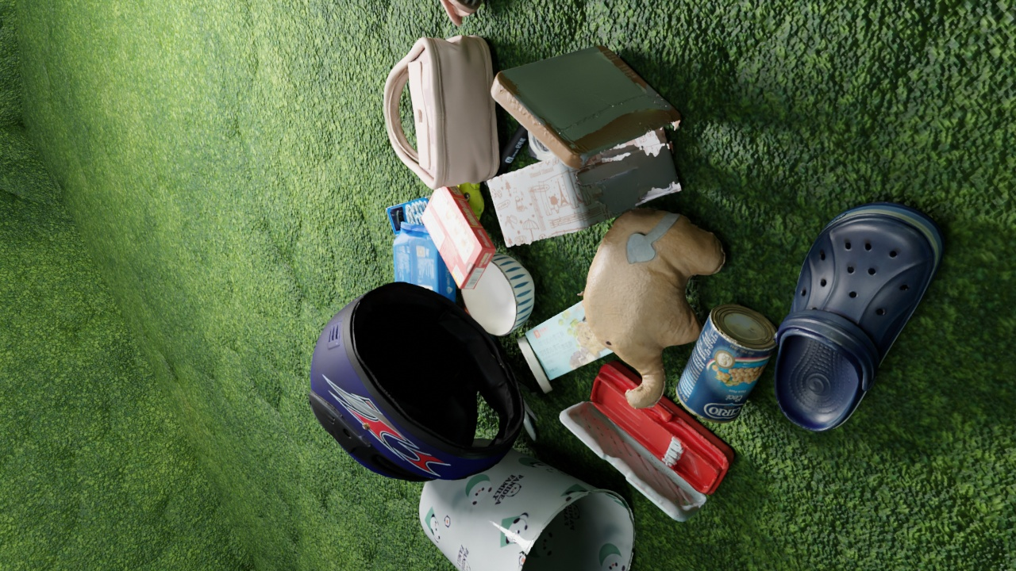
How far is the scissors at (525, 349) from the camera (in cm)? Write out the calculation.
Edges: (469, 302), (535, 432)
Real size across the line of sight ≈ 22.2 cm
Size in pixels = √((535 - 469)² + (432 - 302)²) = 146 px
Focal length ≈ 730 px
Distance = focal length · real size / size in pixels = 730 · 22.2 / 146 = 111.0 cm
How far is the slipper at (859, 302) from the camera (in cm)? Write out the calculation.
Edges: (904, 205), (786, 416)
Real size across the line of sight ≈ 22.4 cm
Size in pixels = √((904 - 786)² + (416 - 205)²) = 242 px
Distance = focal length · real size / size in pixels = 730 · 22.4 / 242 = 67.6 cm
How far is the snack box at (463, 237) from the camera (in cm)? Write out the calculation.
Edges: (434, 191), (480, 276)
Real size across the line of sight ≈ 13.5 cm
Size in pixels = √((480 - 434)² + (276 - 191)²) = 97 px
Distance = focal length · real size / size in pixels = 730 · 13.5 / 97 = 101.6 cm
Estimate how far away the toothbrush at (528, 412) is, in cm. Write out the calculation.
Edges: (501, 346), (534, 441)
Real size across the line of sight ≈ 15.5 cm
Size in pixels = √((534 - 501)² + (441 - 346)²) = 101 px
Distance = focal length · real size / size in pixels = 730 · 15.5 / 101 = 112.0 cm
